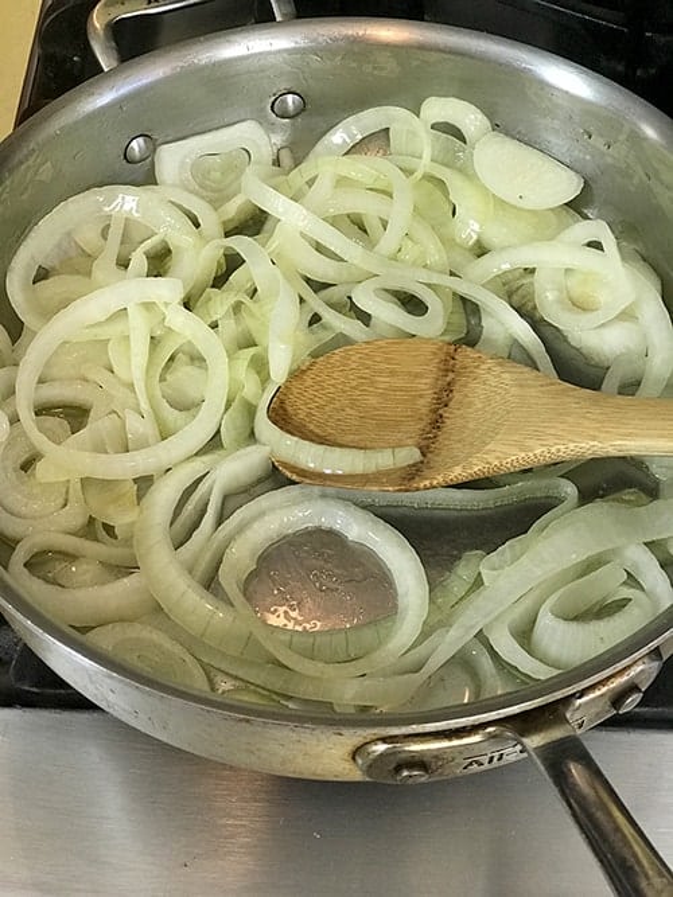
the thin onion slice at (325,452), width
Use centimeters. Approx. 1.0 cm
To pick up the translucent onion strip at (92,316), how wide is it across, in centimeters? Approx. 8.0 cm
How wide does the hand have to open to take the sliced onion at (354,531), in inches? Approx. 3.1 in
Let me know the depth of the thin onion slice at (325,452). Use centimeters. Approx. 65.4 cm
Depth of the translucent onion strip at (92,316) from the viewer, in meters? Approx. 0.677 m
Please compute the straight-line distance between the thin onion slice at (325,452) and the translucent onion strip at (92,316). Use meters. Approx. 0.111 m
